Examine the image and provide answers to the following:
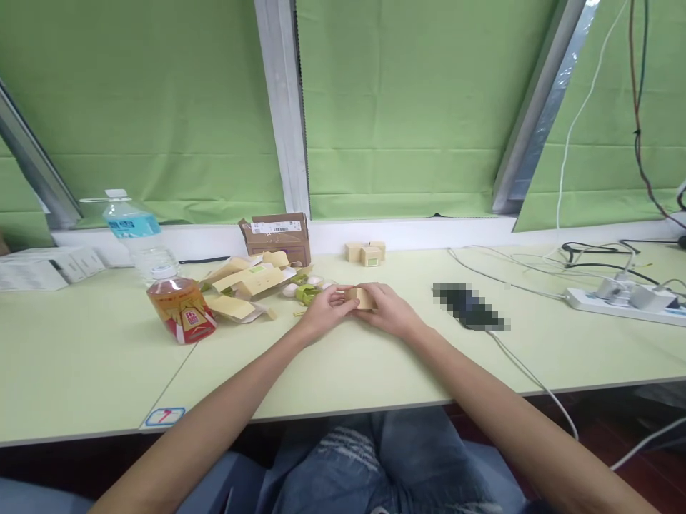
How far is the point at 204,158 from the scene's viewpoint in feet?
2.336

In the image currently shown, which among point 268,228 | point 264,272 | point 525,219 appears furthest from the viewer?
point 525,219

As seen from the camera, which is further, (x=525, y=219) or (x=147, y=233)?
(x=525, y=219)

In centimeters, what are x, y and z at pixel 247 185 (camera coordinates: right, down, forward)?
(-32.4, -32.1, 76.2)

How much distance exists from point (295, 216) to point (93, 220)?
736 millimetres

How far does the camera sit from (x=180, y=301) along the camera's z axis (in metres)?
0.363

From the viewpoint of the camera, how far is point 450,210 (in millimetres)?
927

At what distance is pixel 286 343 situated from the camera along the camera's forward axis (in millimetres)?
340

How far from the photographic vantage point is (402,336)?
1.276 feet

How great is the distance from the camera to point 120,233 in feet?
1.669

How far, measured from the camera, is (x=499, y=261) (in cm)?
75.9

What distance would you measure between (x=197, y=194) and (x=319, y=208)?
0.428m

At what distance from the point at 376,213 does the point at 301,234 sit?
39.1 cm

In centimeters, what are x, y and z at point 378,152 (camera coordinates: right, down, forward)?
(12.2, -47.9, 78.2)

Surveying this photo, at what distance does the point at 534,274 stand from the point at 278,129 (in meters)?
0.929

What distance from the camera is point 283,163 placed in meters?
0.705

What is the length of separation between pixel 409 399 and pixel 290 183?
0.760 metres

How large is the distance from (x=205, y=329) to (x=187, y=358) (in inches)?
2.43

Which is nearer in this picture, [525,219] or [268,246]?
[268,246]

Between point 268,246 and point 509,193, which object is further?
point 509,193

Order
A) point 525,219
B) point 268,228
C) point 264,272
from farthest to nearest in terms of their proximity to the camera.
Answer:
point 525,219
point 268,228
point 264,272

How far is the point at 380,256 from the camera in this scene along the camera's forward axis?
71.8 centimetres

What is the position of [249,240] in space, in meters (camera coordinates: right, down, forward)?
(-0.255, -0.060, 0.616)
